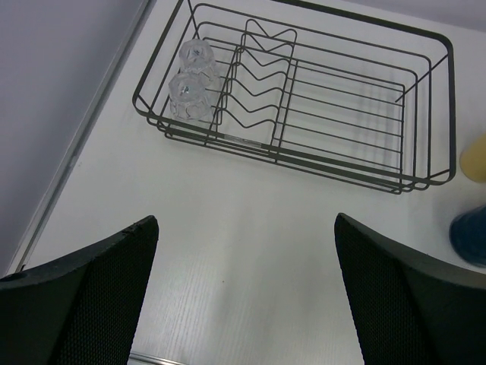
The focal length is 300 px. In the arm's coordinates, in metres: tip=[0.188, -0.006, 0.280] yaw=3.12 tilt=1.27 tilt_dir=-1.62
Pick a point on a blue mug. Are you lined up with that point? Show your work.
Blue mug: pixel (468, 227)
Where the gripper would land if lowered vertically: (230, 275)
Gap right in the image: about 0.327 m
Gap up in the image: about 0.057 m
Image right, in the arm's axes = (cos(yaw), sin(yaw)) = (cos(3.12), sin(3.12)) = (-1.000, 0.022)
Image up, in the arm's axes = (-sin(yaw), cos(yaw)) = (-0.022, -1.000)
Move = gap right * image right + gap up * image up = 0.327 * (-1.000, 0.022) + 0.057 * (-0.022, -1.000) = (-0.328, -0.050) m
Goal = tip + move = (0.188, -0.006) + (-0.328, -0.050) = (-0.140, -0.056) m
Distance to move = sqrt((-0.328)^2 + (-0.050)^2) = 0.332 m
Lined up (within 0.02 m)? 0.332 >= 0.02, so no
